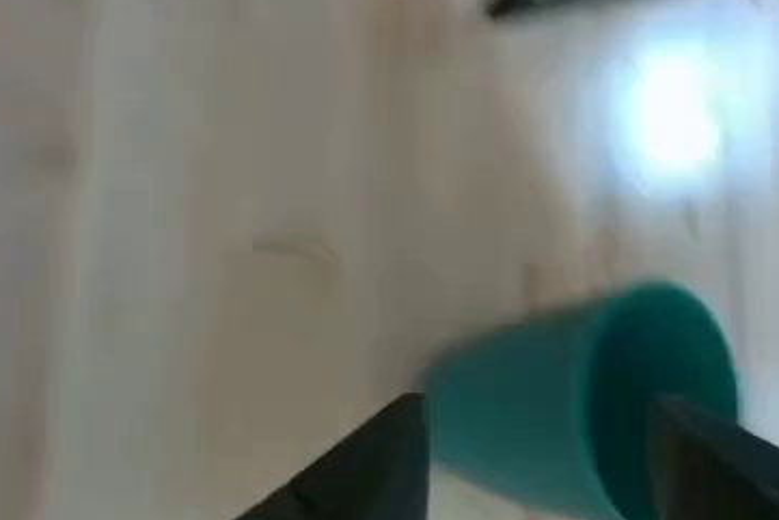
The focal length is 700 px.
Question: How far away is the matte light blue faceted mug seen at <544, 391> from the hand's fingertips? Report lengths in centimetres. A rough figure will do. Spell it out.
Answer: Nine centimetres

